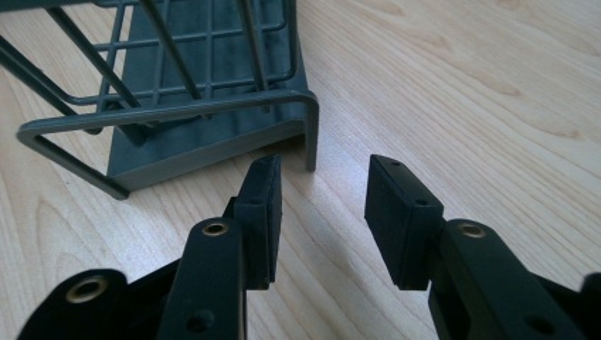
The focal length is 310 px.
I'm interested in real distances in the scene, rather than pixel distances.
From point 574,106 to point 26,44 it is 0.318 metres.
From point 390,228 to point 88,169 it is 0.112 metres.
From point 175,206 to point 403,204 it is 0.106 metres.
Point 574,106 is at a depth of 0.159 metres.
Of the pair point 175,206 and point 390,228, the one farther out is point 175,206.
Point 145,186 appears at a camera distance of 0.142 metres.
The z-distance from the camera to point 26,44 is 0.191 metres.
